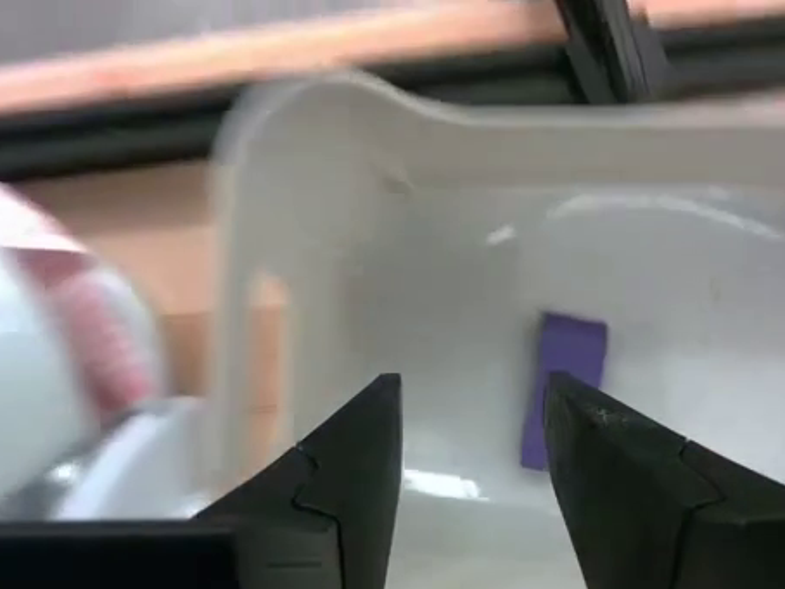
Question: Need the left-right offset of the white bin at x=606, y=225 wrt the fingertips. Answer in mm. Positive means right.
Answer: +45

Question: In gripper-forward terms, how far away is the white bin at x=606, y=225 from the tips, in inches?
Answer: 3.1

